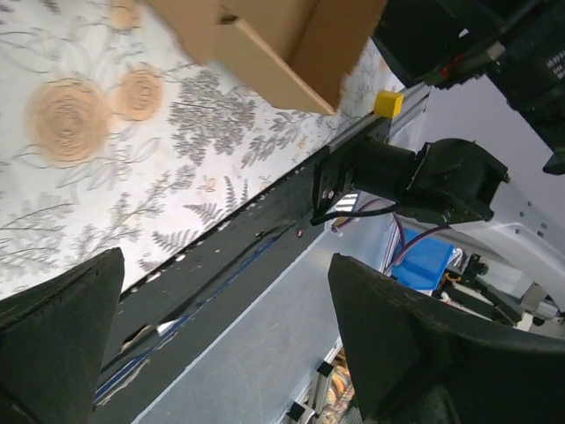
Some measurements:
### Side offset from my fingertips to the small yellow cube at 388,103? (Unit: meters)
Close to 0.195 m to the right.

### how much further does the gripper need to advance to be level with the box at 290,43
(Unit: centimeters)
Close to 18.8 cm.

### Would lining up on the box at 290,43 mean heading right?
Yes

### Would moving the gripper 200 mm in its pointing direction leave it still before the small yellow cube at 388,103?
Yes

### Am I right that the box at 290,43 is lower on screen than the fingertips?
No.

